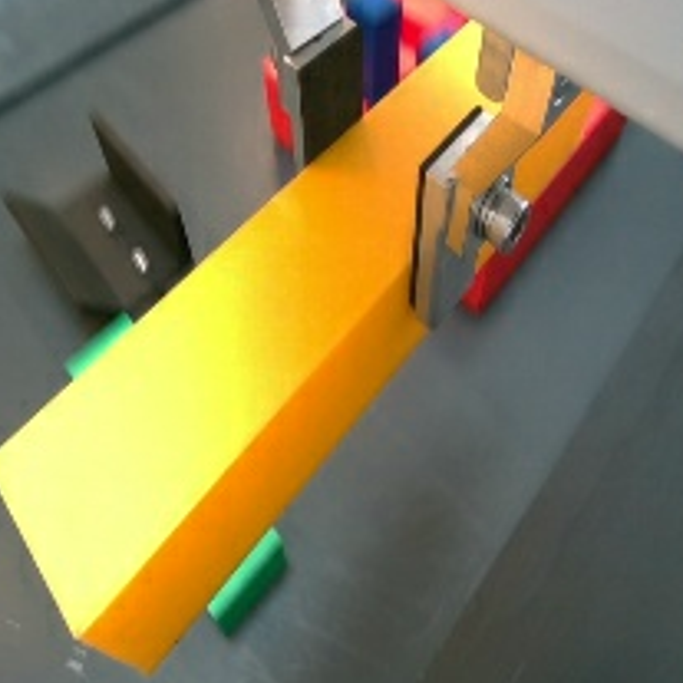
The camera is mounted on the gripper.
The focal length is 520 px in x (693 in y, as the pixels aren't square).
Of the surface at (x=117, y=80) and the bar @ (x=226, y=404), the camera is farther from the surface at (x=117, y=80).
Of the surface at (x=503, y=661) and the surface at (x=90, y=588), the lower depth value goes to the surface at (x=90, y=588).
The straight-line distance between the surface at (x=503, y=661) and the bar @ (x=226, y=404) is 0.193 meters.
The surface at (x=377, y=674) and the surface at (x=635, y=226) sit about 0.341 meters from each other.
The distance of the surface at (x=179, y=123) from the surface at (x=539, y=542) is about 0.425 meters.
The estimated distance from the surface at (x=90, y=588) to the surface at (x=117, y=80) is 0.530 meters.
